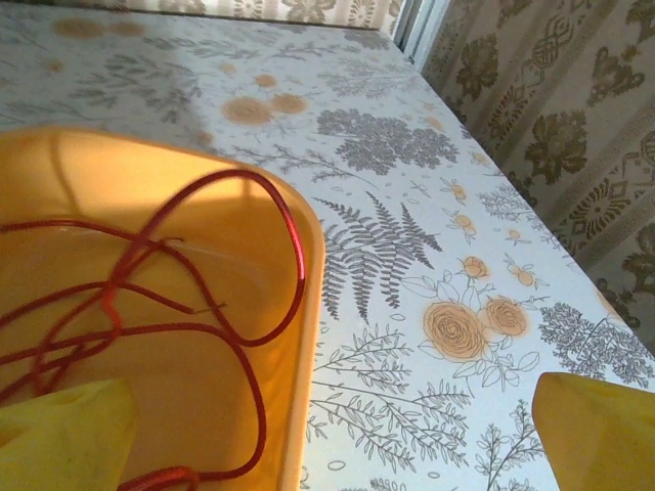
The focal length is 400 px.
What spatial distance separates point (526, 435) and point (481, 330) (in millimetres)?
61

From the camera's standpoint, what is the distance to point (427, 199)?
313 millimetres

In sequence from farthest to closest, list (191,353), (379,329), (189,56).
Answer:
(189,56)
(379,329)
(191,353)

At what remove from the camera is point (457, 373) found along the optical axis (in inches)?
8.80

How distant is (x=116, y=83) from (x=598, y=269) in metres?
0.44

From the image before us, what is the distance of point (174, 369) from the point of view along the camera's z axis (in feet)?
0.62

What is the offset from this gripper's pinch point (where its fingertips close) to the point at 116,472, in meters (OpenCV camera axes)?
(-0.048, 0.014, -0.007)

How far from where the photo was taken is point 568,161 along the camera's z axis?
0.36 metres

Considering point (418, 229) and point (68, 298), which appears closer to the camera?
point (68, 298)

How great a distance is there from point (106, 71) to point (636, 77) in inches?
16.62

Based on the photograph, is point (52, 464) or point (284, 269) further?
point (284, 269)

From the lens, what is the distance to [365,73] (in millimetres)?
424

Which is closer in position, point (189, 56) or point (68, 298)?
point (68, 298)

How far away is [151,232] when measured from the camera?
0.22 meters

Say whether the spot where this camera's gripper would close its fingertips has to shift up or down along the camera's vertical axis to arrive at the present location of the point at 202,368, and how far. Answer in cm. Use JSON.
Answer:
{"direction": "down", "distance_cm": 2.4}

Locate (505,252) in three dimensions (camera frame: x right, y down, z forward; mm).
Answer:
(130, 5, 296)

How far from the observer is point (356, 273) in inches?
9.95

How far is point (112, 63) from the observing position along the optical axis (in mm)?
336

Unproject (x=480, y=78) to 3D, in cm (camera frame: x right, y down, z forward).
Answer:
(17.0, -19.0, 45.1)

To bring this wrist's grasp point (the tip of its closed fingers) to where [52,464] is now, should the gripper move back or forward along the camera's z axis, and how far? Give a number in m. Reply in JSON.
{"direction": "back", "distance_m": 0.026}

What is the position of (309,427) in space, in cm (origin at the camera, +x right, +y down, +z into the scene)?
(-1.0, 8.6, 18.9)

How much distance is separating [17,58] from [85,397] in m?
0.35

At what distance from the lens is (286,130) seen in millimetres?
330

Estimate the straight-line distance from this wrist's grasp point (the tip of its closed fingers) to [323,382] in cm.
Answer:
11.6

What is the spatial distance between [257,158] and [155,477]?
21.4 centimetres

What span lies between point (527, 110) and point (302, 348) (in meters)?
0.37

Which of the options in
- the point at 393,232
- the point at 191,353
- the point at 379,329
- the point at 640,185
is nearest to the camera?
the point at 191,353
